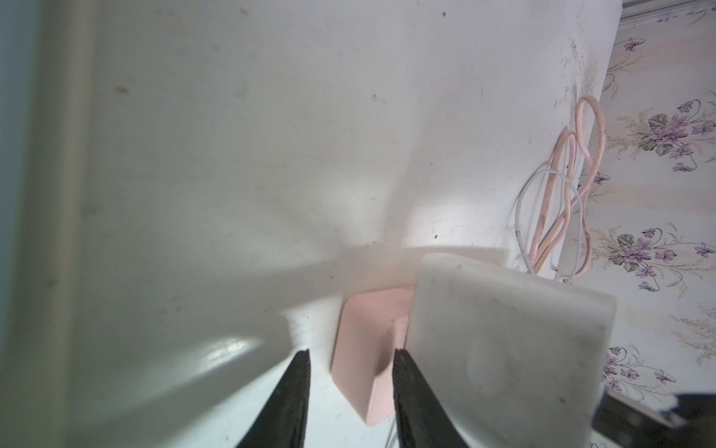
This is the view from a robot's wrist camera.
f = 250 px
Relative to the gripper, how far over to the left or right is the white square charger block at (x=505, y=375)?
4.4 centimeters to the right
